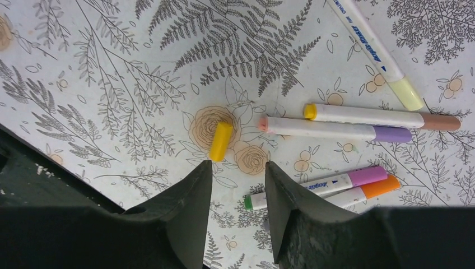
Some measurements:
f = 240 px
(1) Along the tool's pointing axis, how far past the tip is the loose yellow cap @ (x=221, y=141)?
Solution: 3.6 centimeters
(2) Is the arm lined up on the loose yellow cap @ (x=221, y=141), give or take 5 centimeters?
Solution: yes
